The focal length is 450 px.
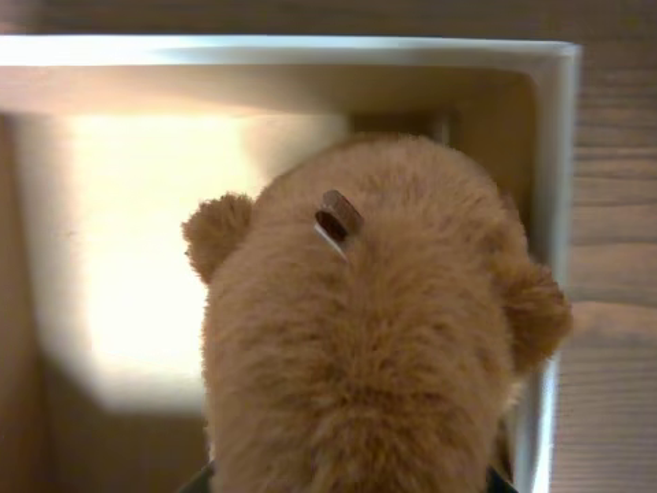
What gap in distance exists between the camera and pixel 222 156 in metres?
0.189

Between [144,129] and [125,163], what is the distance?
0.055 ft

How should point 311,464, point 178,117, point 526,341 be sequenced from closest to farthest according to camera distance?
point 311,464 → point 526,341 → point 178,117

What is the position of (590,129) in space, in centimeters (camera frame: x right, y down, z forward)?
(11.2, -5.0, 18.2)

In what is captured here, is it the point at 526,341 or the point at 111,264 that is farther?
the point at 111,264

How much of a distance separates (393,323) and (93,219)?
16.8cm

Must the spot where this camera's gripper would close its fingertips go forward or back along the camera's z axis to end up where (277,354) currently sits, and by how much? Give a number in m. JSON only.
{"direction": "back", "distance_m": 0.024}

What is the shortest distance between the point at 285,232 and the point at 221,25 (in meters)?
0.134

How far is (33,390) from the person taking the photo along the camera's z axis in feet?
0.644

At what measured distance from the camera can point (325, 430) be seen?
0.064 m

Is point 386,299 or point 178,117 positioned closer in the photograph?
point 386,299

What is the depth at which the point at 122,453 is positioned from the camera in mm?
214

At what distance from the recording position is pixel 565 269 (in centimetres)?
19.3

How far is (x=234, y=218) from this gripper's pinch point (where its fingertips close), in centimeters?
4.7

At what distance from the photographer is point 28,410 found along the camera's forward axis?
0.192 metres

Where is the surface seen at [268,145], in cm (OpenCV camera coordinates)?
(-2.5, -4.2, 18.7)

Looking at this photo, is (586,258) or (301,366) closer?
(301,366)

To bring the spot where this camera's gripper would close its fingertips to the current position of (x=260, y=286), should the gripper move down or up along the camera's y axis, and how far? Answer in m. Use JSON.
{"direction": "up", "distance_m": 0.027}

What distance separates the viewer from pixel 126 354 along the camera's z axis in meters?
0.206

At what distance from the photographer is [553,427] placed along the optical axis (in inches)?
8.12

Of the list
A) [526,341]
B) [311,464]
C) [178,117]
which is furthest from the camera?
[178,117]

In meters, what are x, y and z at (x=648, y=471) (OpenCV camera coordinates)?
(0.156, 0.110, 0.208)

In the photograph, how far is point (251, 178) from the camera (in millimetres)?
190

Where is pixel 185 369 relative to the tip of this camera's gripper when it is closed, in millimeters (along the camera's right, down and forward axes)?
(-70, 21, 111)

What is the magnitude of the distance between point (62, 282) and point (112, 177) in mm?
53
